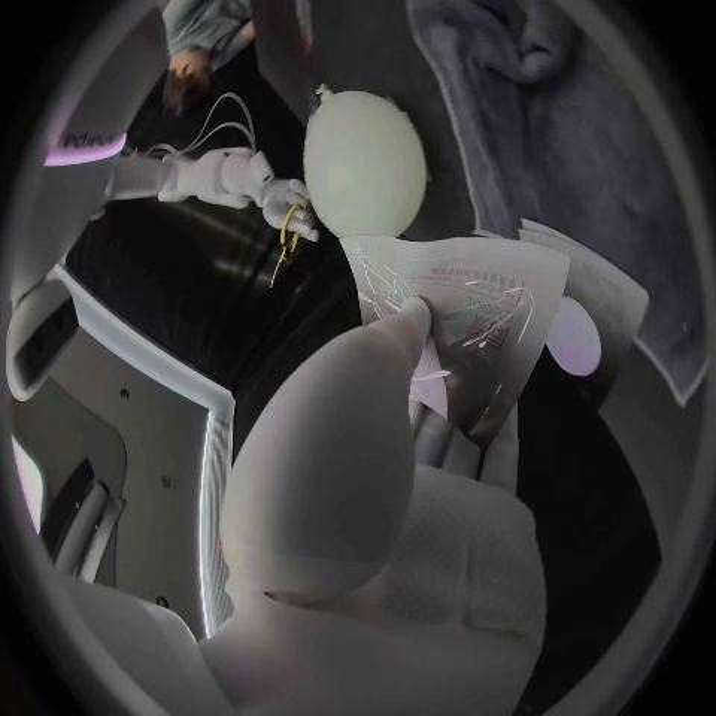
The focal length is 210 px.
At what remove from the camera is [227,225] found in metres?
1.01

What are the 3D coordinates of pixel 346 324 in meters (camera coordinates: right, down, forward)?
(-0.063, -0.138, 0.999)

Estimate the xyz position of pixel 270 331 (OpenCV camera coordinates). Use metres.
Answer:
(-0.685, -0.168, 1.467)

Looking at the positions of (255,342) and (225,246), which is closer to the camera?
(225,246)

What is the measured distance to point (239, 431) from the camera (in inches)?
53.08

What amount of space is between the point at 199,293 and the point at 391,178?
1466 millimetres

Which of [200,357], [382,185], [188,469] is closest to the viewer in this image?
[382,185]

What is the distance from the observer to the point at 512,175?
0.417ft

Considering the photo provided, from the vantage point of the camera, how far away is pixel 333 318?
1099 mm

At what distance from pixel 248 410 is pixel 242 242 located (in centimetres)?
96.0

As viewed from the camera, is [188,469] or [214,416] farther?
[214,416]

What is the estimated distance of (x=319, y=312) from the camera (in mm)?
1205

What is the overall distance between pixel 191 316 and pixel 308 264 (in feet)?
2.99

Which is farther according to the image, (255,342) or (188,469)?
(255,342)

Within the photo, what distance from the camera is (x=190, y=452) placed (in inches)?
41.39

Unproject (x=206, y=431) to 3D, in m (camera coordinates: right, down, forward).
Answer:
(-1.155, 0.441, 1.233)

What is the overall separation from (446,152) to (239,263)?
53.90 inches

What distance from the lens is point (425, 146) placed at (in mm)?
210

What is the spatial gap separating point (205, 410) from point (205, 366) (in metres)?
0.29

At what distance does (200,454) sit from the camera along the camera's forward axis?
111.3 centimetres

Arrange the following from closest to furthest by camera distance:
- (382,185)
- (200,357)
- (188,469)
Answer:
(382,185), (188,469), (200,357)

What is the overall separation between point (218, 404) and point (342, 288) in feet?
4.10

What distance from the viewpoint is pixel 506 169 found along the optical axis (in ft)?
0.42
